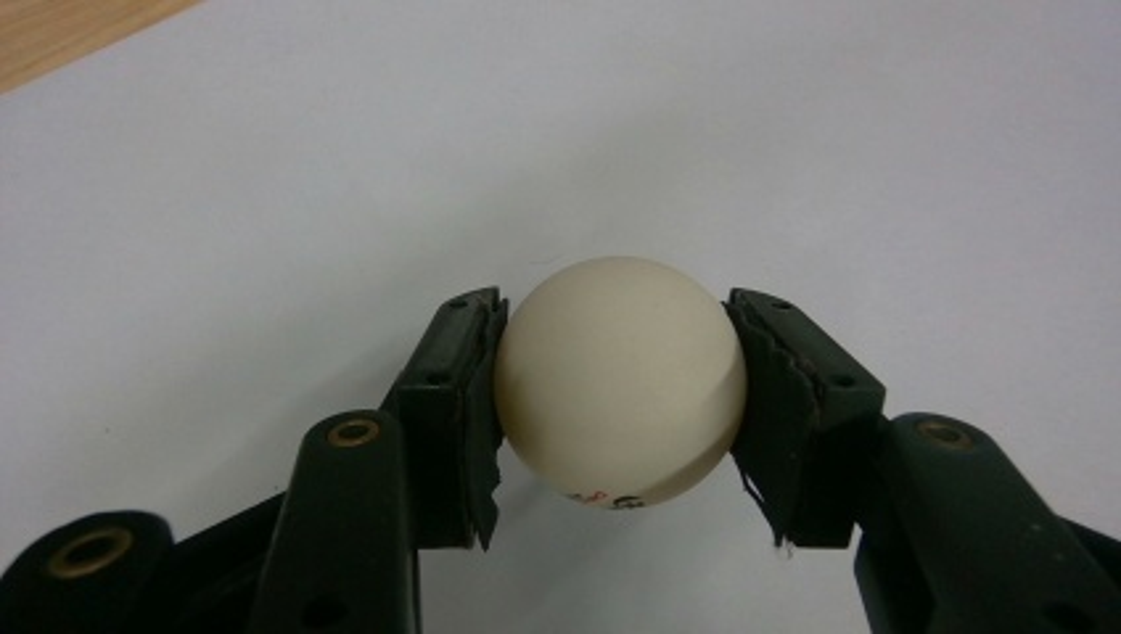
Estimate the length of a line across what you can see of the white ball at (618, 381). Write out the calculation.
Real size ≈ 3.4 cm
Endpoints: (495, 381), (746, 381)
Size in pixels = 746 − 495 = 251 px
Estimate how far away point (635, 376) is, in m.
0.07
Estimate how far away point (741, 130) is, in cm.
18.1
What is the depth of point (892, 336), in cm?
15.9
